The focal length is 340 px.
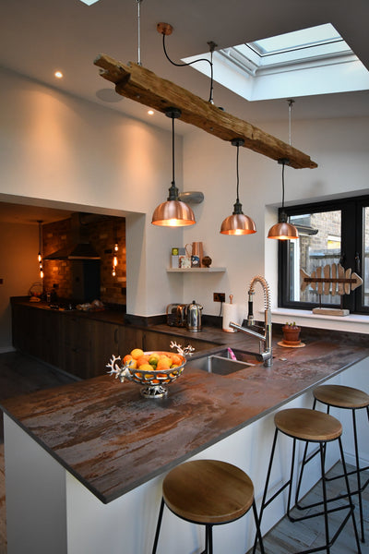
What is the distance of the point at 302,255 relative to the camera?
328 centimetres

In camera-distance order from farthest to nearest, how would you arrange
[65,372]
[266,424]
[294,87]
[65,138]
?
[65,372], [65,138], [294,87], [266,424]

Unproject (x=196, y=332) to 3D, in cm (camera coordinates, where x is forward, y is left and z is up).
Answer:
(340, -11, -55)

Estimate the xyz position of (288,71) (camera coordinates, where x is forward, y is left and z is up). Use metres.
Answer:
(2.46, -0.74, 1.47)

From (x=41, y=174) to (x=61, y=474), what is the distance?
2385mm

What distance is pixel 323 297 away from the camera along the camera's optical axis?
123 inches

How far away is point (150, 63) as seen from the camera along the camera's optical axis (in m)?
2.33

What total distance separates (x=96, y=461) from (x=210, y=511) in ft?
1.34

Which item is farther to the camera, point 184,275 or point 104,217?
point 104,217

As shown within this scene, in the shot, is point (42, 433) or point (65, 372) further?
point (65, 372)

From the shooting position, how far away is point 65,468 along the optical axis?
3.66 ft

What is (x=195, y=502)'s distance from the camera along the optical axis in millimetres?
1169

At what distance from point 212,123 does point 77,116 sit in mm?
1773

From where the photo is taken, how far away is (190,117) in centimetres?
176

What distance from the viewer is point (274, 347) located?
276 centimetres

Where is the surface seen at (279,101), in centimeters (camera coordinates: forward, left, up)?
(258, -71, 131)

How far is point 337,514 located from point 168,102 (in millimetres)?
2529

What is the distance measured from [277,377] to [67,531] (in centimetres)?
130

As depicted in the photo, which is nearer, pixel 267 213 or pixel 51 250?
pixel 267 213

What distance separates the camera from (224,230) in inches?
88.0

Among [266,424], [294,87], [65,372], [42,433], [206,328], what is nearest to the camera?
[42,433]

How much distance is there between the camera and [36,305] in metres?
5.96

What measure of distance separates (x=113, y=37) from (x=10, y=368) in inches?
193
